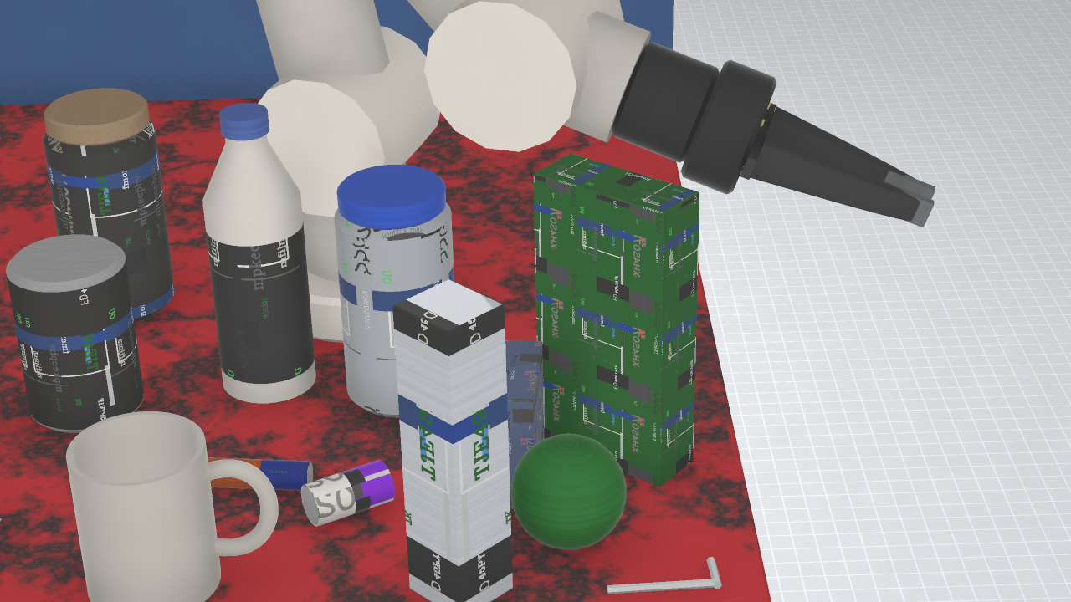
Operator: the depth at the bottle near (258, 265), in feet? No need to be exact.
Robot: 4
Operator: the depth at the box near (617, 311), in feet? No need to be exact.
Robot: 4
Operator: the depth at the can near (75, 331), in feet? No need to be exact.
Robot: 4
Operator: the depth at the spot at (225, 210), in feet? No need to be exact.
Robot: 4
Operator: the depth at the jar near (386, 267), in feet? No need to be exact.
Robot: 4
